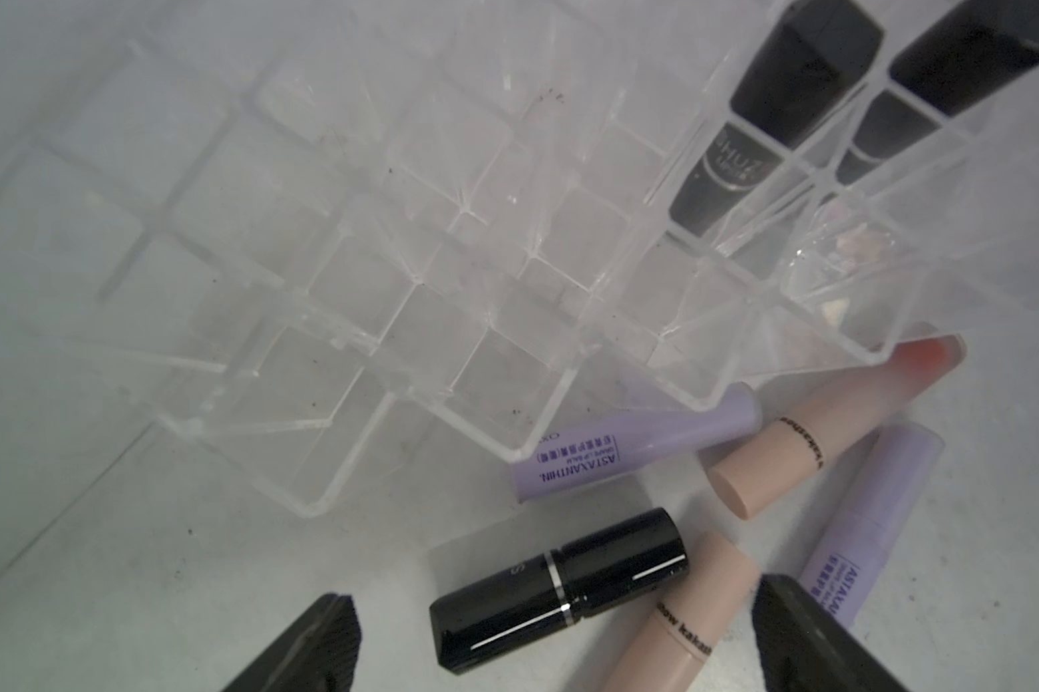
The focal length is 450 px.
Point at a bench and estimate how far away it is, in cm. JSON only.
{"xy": [76, 609], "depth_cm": 13.2}
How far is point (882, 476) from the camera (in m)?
0.146
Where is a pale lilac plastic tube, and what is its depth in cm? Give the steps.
Location: (629, 450)
Opposite edges: (511, 477), (758, 400)
Span in the image = √((758 - 511)² + (477 - 400)²) = 259 px
Physical span ≈ 8.3 cm
Depth = focal length · physical span / span in the image = 450 · 8.3 / 259 = 14.4 cm
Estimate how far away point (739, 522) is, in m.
0.149
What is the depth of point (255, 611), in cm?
13.5
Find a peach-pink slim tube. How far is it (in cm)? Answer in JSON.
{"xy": [677, 637], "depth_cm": 12.9}
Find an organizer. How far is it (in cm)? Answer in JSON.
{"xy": [255, 368], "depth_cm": 14.1}
